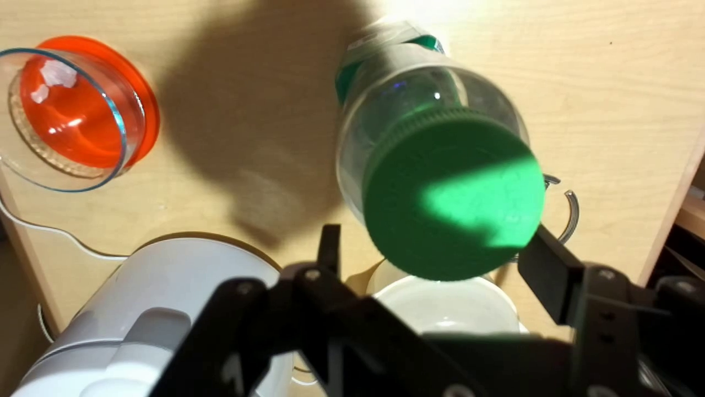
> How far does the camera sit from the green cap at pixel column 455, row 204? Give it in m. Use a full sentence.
From the lens, the green cap at pixel column 455, row 204 is about 0.128 m away.
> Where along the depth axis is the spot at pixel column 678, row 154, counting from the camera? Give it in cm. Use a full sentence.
Seen from the camera, the spot at pixel column 678, row 154 lies at a depth of 49.7 cm.
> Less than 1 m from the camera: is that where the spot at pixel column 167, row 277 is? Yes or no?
Yes.
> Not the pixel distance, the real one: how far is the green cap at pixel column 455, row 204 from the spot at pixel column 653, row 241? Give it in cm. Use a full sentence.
The Euclidean distance from the green cap at pixel column 455, row 204 to the spot at pixel column 653, row 241 measures 57.4 cm.
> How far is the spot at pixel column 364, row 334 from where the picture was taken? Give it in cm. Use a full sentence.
The spot at pixel column 364, row 334 sits 8.8 cm from the camera.
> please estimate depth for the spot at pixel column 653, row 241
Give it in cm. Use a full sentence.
The depth of the spot at pixel column 653, row 241 is 55.6 cm.
